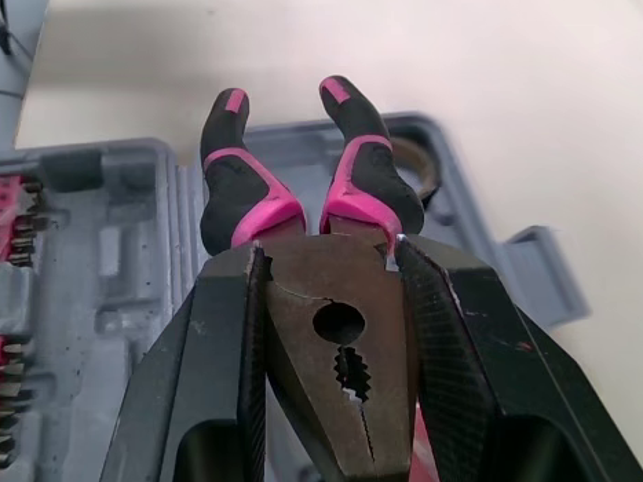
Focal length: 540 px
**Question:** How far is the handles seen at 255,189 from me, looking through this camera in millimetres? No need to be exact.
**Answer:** 114

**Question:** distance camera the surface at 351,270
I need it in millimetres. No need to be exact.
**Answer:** 92

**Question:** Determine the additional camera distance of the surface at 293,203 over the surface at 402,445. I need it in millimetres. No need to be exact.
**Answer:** 36

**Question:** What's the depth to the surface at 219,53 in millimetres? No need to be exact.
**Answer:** 311

